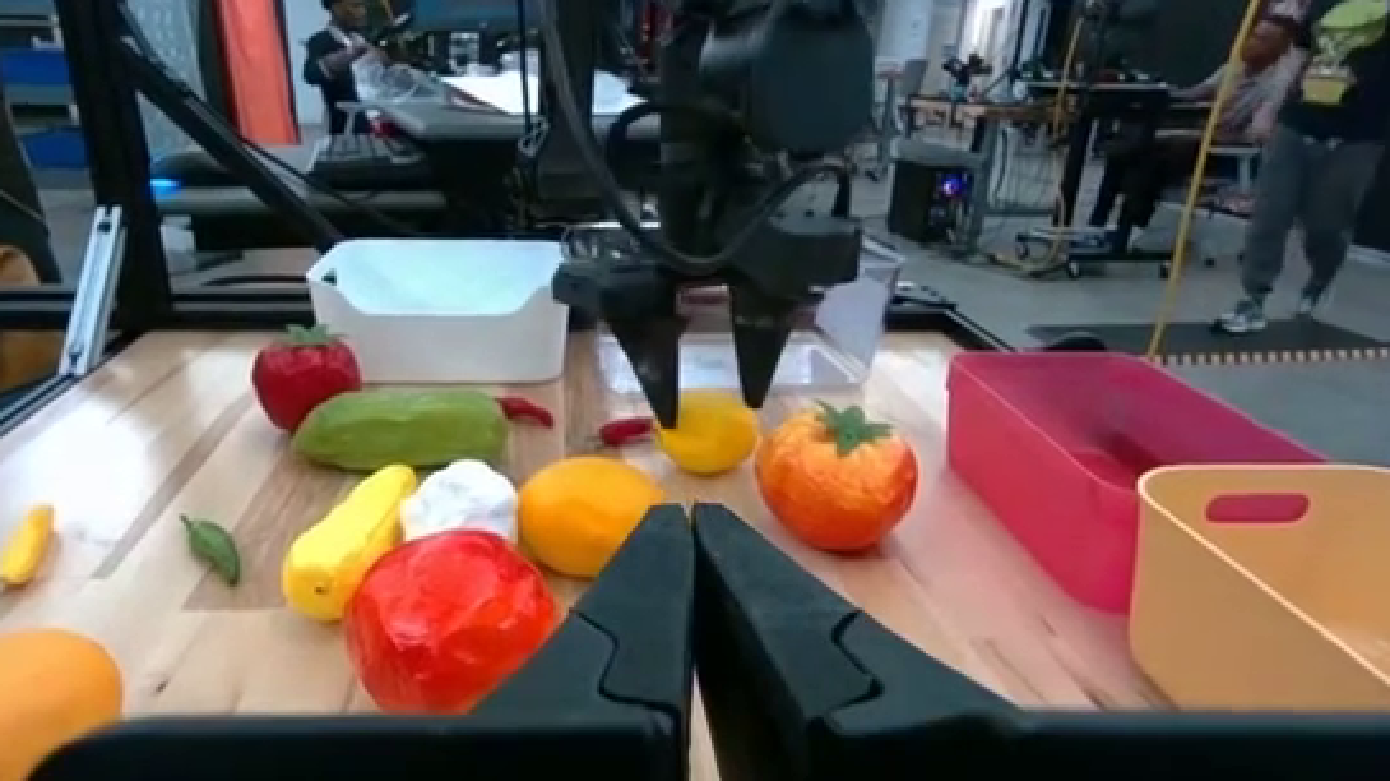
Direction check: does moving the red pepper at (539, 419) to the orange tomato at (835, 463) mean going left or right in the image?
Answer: right
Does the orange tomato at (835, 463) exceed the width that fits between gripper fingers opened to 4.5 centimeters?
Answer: yes
